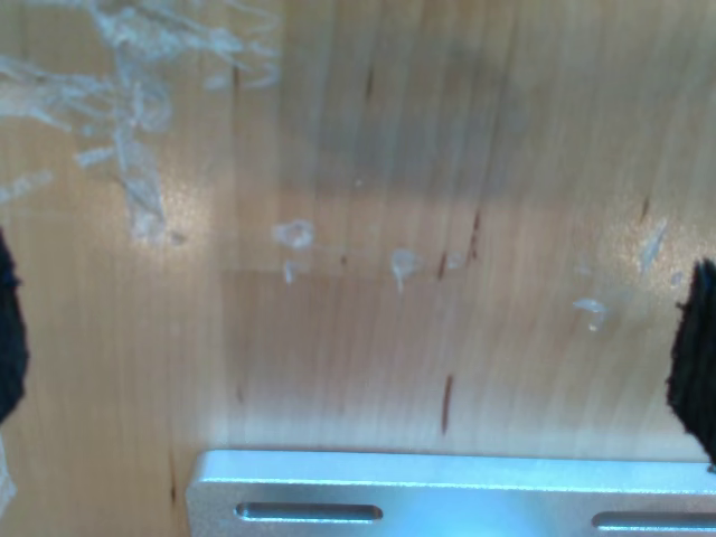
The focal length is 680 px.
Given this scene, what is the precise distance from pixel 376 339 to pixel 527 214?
1.40 inches

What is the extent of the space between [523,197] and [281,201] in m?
0.039

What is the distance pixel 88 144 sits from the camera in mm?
106

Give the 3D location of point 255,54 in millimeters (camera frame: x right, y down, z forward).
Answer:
(-16, -31, 99)

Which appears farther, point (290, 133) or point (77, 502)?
point (77, 502)

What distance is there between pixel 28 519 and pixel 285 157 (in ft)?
0.345

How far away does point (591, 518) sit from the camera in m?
0.140

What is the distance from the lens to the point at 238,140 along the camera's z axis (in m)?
0.106

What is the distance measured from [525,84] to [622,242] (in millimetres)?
33

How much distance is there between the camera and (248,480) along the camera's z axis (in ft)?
0.440

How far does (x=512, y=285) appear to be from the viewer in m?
0.119

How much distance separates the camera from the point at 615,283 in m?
0.119

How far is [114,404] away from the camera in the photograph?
133 mm

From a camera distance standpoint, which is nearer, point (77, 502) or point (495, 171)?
point (495, 171)

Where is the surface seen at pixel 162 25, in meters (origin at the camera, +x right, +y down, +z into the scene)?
(-0.029, -0.034, 0.097)

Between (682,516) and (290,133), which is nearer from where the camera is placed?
(290,133)

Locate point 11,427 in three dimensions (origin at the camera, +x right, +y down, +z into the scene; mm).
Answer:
(-71, 32, 137)

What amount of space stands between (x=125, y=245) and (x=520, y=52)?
7.0 cm

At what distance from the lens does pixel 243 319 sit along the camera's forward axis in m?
0.123

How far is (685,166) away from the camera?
0.108 meters
